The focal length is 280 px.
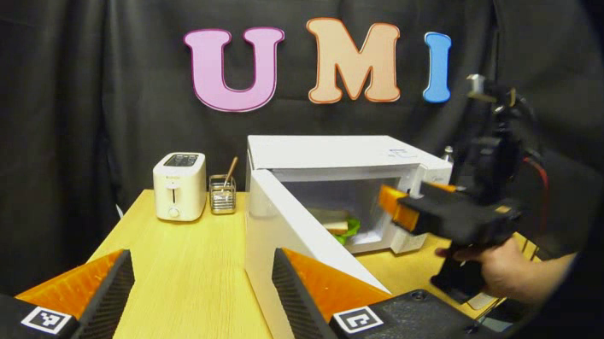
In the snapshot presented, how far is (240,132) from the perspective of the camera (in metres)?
0.835

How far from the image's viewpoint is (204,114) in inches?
31.10

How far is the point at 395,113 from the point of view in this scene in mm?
931

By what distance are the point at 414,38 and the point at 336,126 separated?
1.624 ft

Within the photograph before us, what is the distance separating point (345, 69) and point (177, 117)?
574 mm

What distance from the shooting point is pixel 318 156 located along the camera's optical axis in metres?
0.532

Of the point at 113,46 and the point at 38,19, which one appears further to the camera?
the point at 113,46

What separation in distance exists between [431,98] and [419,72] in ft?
0.392

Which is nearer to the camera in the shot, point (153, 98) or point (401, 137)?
point (153, 98)

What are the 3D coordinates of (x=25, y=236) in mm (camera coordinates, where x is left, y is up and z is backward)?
(584, -211, -360)

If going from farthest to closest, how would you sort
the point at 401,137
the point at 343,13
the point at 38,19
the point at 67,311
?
the point at 401,137, the point at 343,13, the point at 38,19, the point at 67,311

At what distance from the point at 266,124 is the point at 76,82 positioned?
1.970ft

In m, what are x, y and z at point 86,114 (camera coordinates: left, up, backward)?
(0.605, 0.169, -0.586)

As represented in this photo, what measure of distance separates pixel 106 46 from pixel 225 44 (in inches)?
15.58

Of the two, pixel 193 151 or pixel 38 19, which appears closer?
pixel 38 19

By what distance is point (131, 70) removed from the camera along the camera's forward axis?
2.203ft

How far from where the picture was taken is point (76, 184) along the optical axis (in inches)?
22.59

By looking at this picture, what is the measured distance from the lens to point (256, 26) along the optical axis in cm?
72.7

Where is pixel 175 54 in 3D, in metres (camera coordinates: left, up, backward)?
(0.369, 0.404, -0.699)

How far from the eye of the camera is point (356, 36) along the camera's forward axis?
802 millimetres

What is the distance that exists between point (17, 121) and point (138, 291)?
48.0cm

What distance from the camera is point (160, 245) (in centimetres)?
52.5

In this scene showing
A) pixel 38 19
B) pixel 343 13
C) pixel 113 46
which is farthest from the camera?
pixel 343 13
